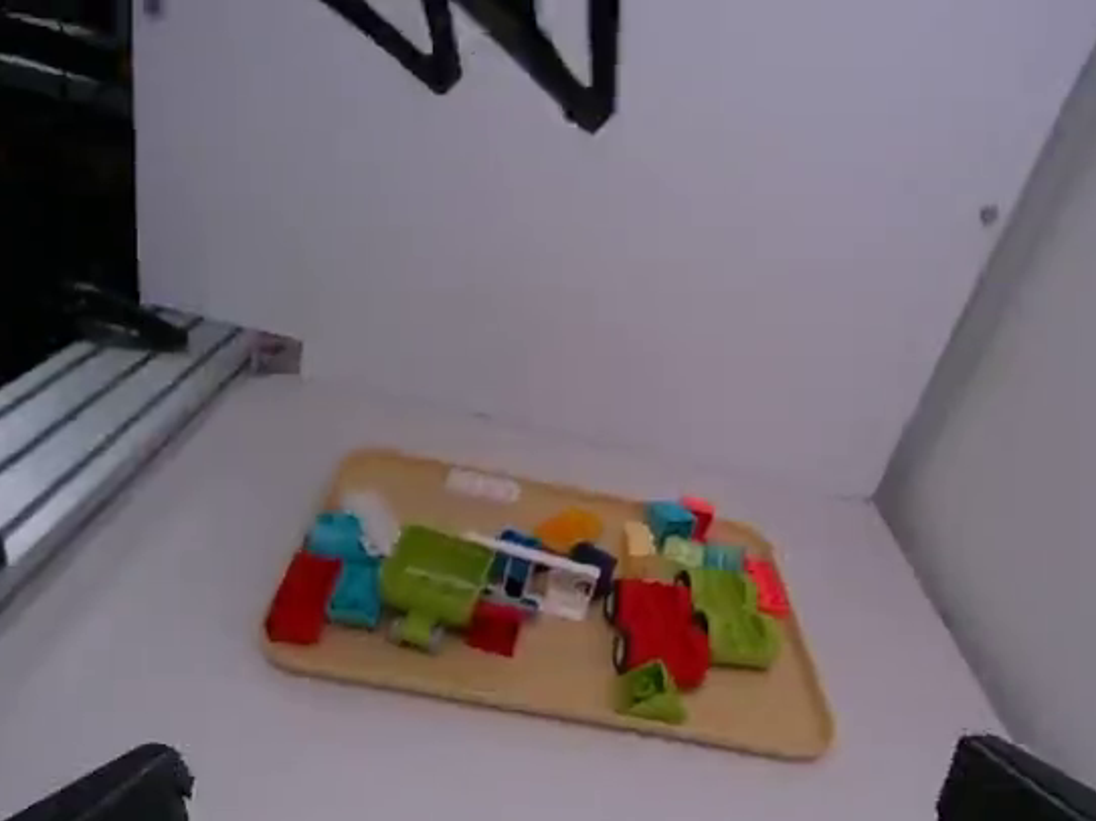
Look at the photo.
Would a right-to-left scan of this photo reach the small yellow plastic block @ [573, 526] before the small red block @ [294, 621]? yes
Which sits closer to the frame's left border: the small red block @ [294, 621] or the small yellow plastic block @ [573, 526]? the small red block
Treating the image as a 2D array with row 0 at the bottom, is the small yellow plastic block @ [573, 526] in a lower-numbered row than the small green block @ [646, 688]? no
